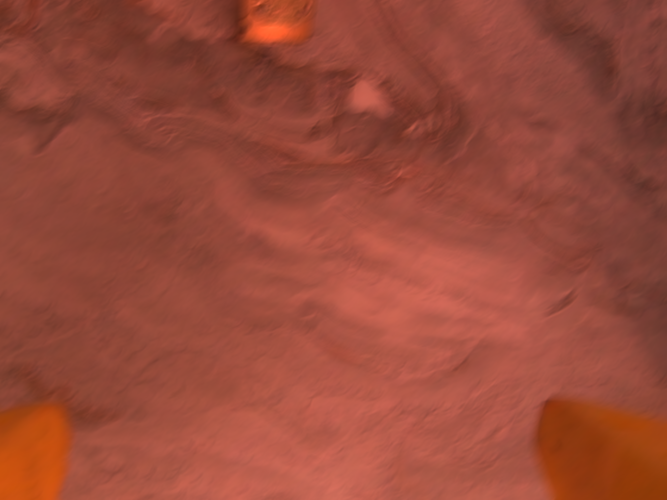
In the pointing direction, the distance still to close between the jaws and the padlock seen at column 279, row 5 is 12.6 cm.
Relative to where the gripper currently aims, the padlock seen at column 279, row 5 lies 0.6 cm to the left and 7.8 cm up.
